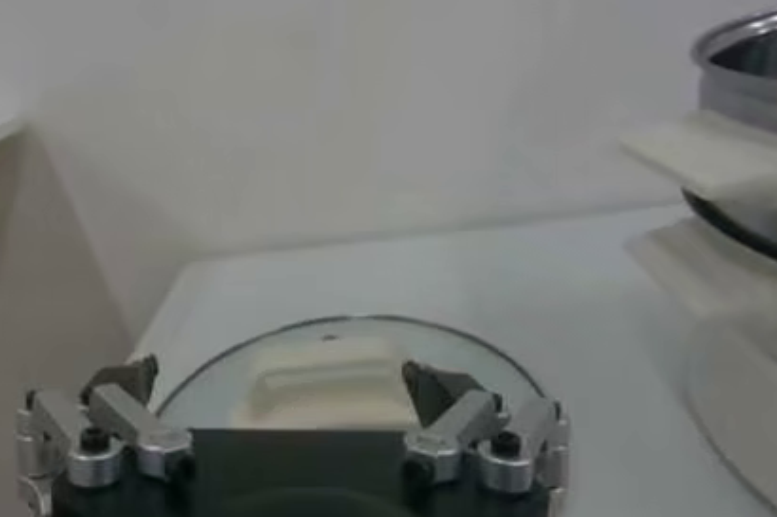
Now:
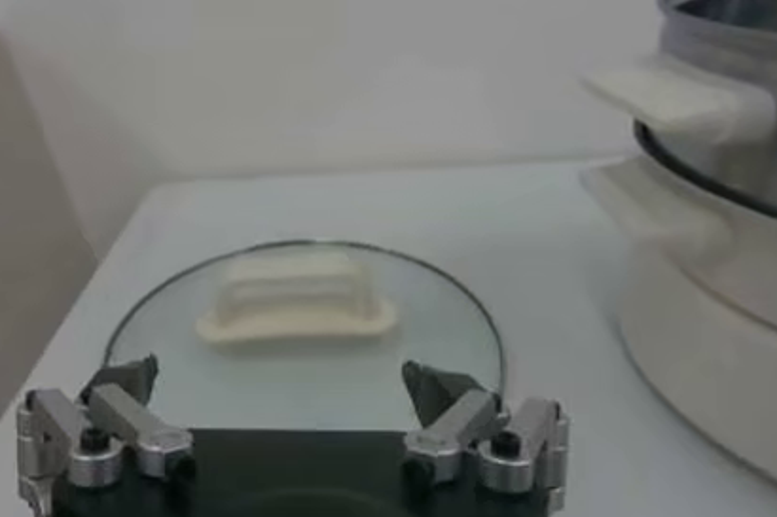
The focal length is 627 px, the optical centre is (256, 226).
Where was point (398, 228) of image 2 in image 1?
[440, 297]
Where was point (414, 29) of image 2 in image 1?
[439, 90]
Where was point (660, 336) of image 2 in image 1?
[741, 416]
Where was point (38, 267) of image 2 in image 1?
[79, 351]
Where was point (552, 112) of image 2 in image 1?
[594, 163]
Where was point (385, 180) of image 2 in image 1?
[423, 245]
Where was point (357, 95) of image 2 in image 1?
[387, 160]
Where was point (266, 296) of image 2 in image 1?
[301, 384]
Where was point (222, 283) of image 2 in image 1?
[255, 372]
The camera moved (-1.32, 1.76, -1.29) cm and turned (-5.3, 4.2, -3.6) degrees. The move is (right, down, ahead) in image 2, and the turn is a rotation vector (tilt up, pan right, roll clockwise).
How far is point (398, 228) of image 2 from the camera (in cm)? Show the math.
Match in image 1: (440, 297)
Lens distortion: small
Without the rotation = (440, 297) rotated by (5.3, -4.2, 3.6) degrees = (387, 248)
Parallax in y = 248 - 228 = 20 px
Pixels from centre = 248 - 226 = 22 px
Depth = (focal length * move down - pixels from centre * move ahead) / parallax = (627 * 1.76 - 22 * (-1.29)) / 20 = (1103.52 - (-28.38)) / 20 = 1131.9 / 20 = 56.6 cm
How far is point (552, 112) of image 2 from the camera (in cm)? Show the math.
Match in image 1: (594, 163)
Lens distortion: small
Without the rotation = (594, 163) rotated by (5.3, -4.2, 3.6) degrees = (545, 127)
Parallax in y = 127 - 112 = 15 px
Pixels from centre = 127 - 226 = -99 px
Depth = (focal length * move down - pixels from centre * move ahead) / parallax = (627 * 1.76 - (-99) * (-1.29)) / 15 = (1103.52 - 127.71) / 15 = 975.81 / 15 = 65.1 cm
